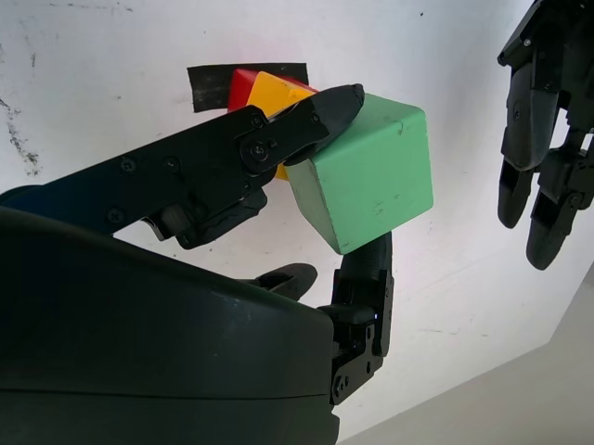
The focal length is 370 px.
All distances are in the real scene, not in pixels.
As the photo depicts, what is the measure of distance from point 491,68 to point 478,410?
94.2cm

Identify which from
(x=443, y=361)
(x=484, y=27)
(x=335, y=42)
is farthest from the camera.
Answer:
(x=443, y=361)

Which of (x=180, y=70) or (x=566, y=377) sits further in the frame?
(x=566, y=377)

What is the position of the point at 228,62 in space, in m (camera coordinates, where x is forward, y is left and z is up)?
(0.245, 0.051, 0.109)

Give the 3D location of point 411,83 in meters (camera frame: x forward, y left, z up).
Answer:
(0.321, -0.094, 0.124)

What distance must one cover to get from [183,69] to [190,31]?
0.92 inches

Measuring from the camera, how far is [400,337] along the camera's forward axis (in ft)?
1.853

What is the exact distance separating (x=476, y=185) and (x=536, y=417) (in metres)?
0.942

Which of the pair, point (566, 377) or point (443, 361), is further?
point (566, 377)

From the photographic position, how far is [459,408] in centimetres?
91.9

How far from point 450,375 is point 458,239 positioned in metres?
0.396

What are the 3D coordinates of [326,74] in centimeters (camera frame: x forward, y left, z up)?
(28.1, -1.6, 11.5)

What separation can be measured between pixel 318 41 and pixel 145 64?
12.1 centimetres

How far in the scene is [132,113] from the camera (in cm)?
23.6

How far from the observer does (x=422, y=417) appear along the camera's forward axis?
2.563 ft

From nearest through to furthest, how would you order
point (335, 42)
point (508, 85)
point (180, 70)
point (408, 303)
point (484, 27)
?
point (180, 70) → point (335, 42) → point (484, 27) → point (508, 85) → point (408, 303)

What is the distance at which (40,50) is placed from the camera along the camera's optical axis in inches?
7.88

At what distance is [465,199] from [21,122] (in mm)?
436

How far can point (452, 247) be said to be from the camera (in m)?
0.494

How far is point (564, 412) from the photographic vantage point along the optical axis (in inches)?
40.76

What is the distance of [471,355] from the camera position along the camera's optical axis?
2.420 feet

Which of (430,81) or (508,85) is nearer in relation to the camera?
(430,81)

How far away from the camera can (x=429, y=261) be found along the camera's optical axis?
0.488 metres
